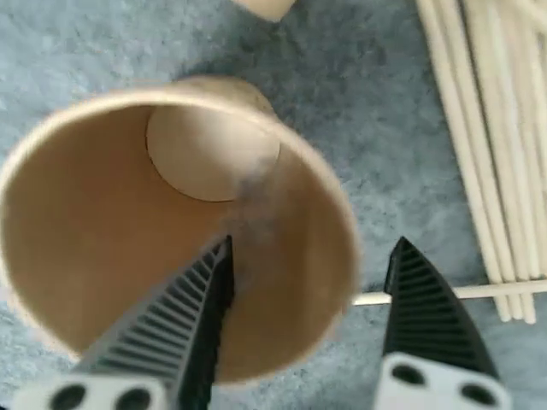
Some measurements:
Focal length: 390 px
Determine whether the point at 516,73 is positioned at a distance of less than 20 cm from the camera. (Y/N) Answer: Y
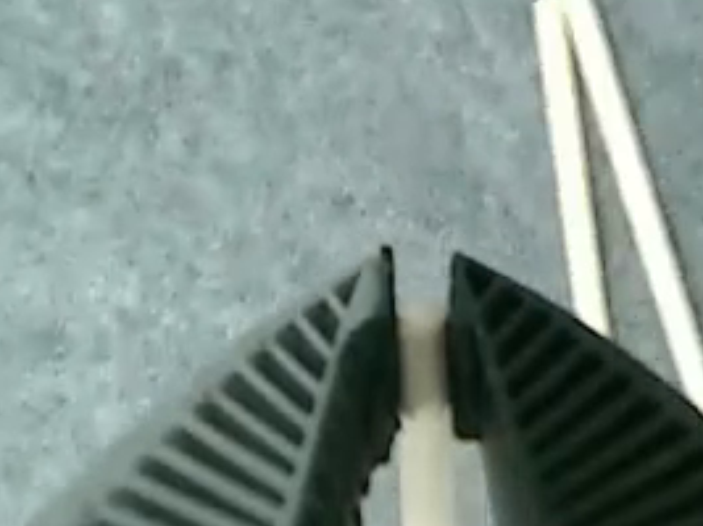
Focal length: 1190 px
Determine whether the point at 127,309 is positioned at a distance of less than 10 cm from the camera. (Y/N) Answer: N
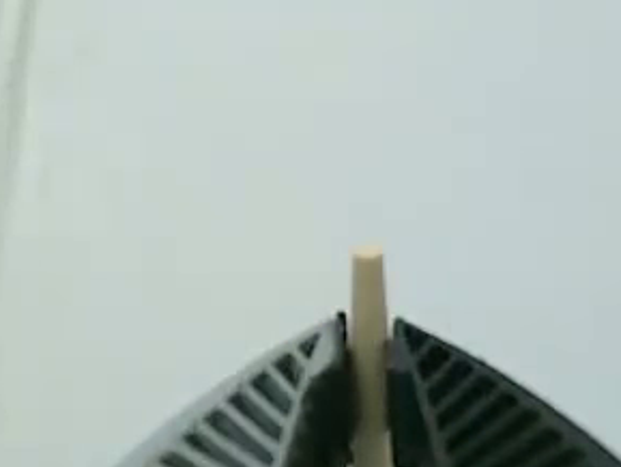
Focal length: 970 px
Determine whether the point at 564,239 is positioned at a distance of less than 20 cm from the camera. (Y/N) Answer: N
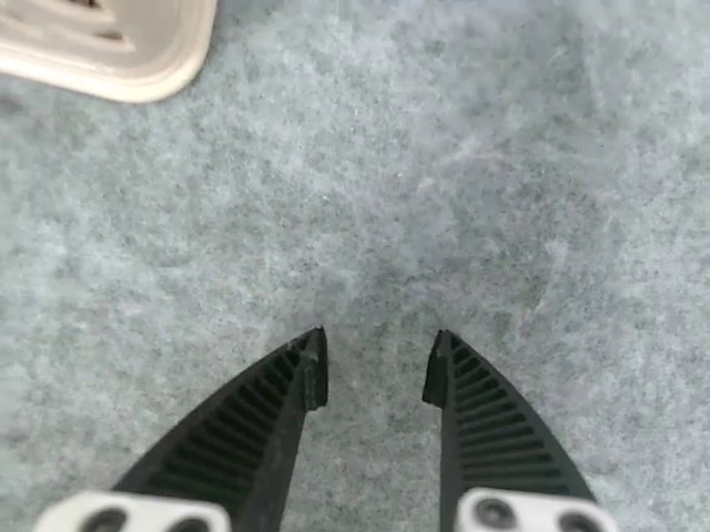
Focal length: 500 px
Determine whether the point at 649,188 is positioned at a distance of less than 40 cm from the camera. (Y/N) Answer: Y
